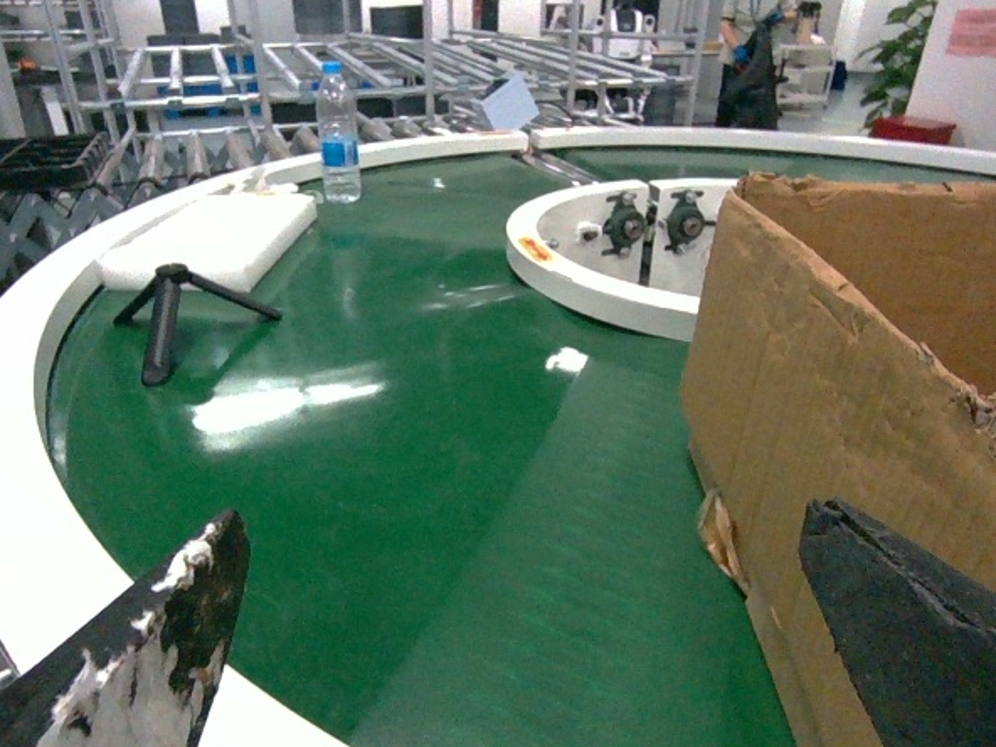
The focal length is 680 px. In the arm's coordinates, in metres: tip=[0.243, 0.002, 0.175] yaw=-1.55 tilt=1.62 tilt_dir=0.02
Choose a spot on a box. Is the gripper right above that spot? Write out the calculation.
Box: pixel (828, 397)
Where the gripper would land: below the picture
Gap right in the picture: about 0.137 m
Gap up in the picture: about 0.159 m
Picture right, in the arm's axes = (cos(yaw), sin(yaw)) = (cos(-1.55), sin(-1.55)) = (0.021, -1.000)
Picture up, in the arm's axes = (-sin(yaw), cos(yaw)) = (1.000, 0.021)
Move = gap right * picture right + gap up * picture up = 0.137 * (0.021, -1.000) + 0.159 * (1.000, 0.021) = (0.162, -0.134) m
Target = tip + move = (0.243, 0.002) + (0.162, -0.134) = (0.405, -0.132) m
Length of the move = sqrt(0.162^2 + (-0.134)^2) = 0.210 m
Lined up (within 0.02 m)? 0.210 >= 0.02, so no
